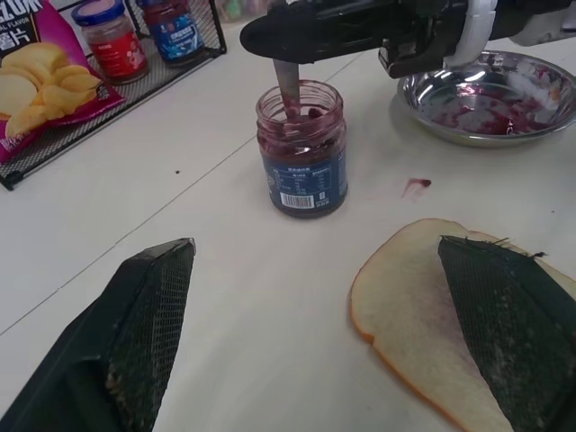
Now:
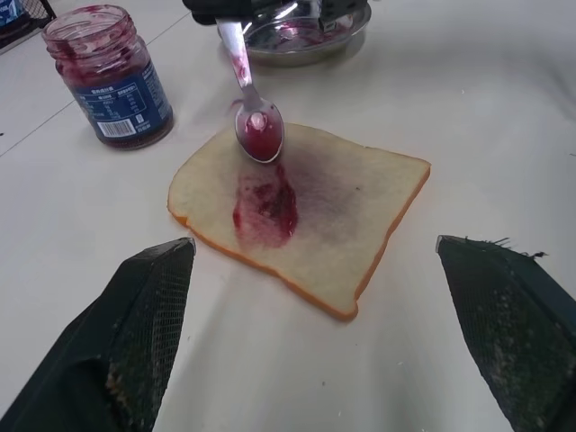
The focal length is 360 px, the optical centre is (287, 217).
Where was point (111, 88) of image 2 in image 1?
[307, 169]
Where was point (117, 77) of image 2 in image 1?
[316, 160]
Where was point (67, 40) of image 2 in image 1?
[282, 124]
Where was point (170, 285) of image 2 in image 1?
on the gripper
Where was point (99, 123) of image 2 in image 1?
[282, 194]
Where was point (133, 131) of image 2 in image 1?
[312, 206]
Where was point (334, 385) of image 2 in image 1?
out of view
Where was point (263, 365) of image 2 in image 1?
out of view
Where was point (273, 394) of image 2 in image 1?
out of view
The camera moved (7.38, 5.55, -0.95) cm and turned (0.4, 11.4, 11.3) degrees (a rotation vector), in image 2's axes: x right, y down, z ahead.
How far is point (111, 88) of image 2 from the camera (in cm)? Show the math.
Same point in image 1: (307, 169)
Lens distortion: small
Corrected for the turn = (307, 169) rotated by (-0.4, -11.4, -11.3) degrees = (226, 175)
Disparity in x = 226 - 111 = 115 px
Pixels from centre = 226 - 287 = -61 px
Depth = (focal length * move right - pixels from centre * move ahead) / disparity = (360 * 7.38 - (-61) * (-0.95)) / 115 = (2656.8 - 57.95) / 115 = 2598.85 / 115 = 22.6 cm
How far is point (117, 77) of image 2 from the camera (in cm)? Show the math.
Same point in image 1: (316, 160)
Lens distortion: small
Corrected for the turn = (316, 160) rotated by (-0.4, -11.4, -11.3) degrees = (233, 165)
Disparity in x = 233 - 117 = 116 px
Pixels from centre = 233 - 287 = -54 px
Depth = (focal length * move right - pixels from centre * move ahead) / disparity = (360 * 7.38 - (-54) * (-0.95)) / 116 = (2656.8 - 51.3) / 116 = 2605.5 / 116 = 22.5 cm
